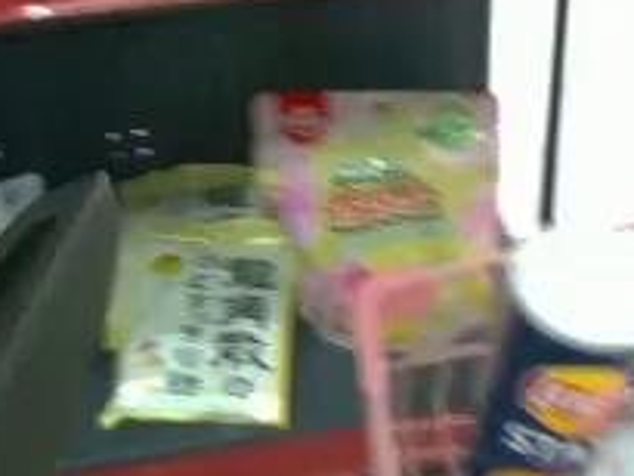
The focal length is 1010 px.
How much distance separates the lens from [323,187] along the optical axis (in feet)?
2.287

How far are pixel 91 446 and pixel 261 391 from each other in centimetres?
12.4

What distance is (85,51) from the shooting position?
2.742 ft

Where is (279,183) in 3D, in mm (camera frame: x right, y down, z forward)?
(-25, -35, 705)

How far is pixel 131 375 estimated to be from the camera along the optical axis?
752mm

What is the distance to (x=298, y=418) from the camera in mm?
732

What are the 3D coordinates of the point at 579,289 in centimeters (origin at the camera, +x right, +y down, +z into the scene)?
(10.9, 2.2, 41.4)

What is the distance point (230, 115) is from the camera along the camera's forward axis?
886 millimetres

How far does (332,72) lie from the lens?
2.837 feet

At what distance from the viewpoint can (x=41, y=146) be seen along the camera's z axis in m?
0.895

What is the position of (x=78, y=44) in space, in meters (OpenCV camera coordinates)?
(-0.187, -0.152, 0.830)

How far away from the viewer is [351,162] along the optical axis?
2.256 feet

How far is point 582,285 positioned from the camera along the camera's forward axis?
0.414 meters
